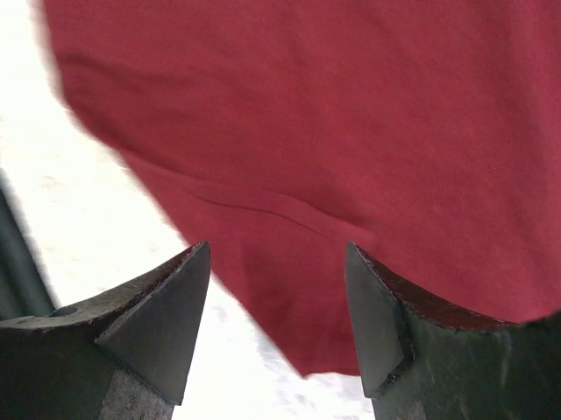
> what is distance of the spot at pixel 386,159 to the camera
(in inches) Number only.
6.7
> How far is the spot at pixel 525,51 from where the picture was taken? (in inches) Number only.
5.9
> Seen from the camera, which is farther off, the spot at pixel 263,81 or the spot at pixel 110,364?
spot at pixel 263,81
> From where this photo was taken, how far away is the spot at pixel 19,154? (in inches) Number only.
7.3
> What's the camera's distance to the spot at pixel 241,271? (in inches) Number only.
7.5
